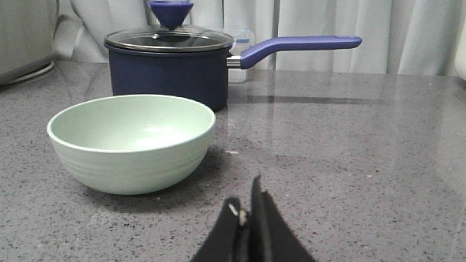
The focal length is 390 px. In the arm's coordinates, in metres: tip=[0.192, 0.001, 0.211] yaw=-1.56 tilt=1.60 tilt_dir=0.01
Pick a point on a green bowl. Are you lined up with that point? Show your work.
Green bowl: at (131, 143)
Where the gripper would land if lowered straight down: below the picture
Error right in the picture ≈ -0.116 m
Error up in the picture ≈ 0.258 m
Picture right, in the arm's axes = (cos(yaw), sin(yaw)) = (cos(-1.56), sin(-1.56)) = (0.011, -1.000)
Picture up, in the arm's axes = (-sin(yaw), cos(yaw)) = (1.000, 0.011)
Move = error right × picture right + error up × picture up = -0.116 × (0.011, -1.000) + 0.258 × (1.000, 0.011) = (0.257, 0.119) m
Target = tip + move = (0.192, 0.001) + (0.257, 0.119) = (0.449, 0.120) m
Length of the move = √(0.257² + 0.119²) = 0.283 m
Lined up (within 0.02 m)? 0.283 ≥ 0.02, so no
